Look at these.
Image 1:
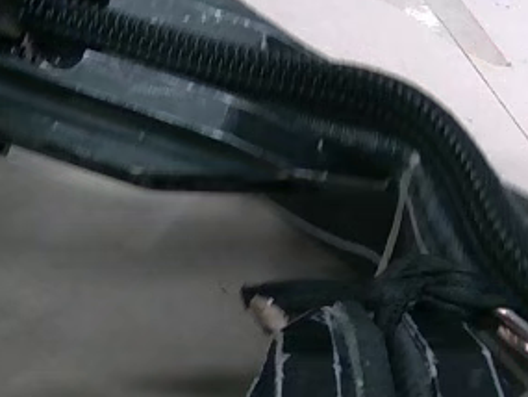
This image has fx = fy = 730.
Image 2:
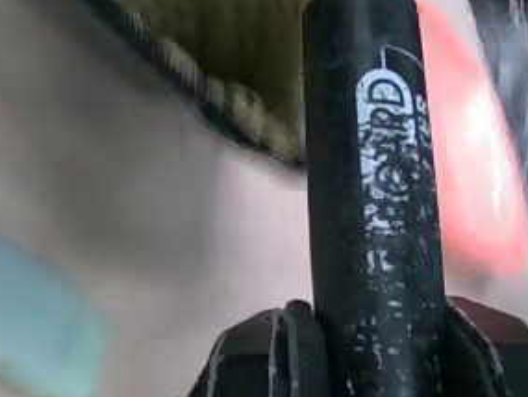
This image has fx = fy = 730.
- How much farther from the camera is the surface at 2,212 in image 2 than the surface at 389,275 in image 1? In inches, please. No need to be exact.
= 4
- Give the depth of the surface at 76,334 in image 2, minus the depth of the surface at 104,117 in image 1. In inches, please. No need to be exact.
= 3
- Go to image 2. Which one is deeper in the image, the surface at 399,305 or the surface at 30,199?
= surface at 30,199
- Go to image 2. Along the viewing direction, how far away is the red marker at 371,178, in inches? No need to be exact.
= 4
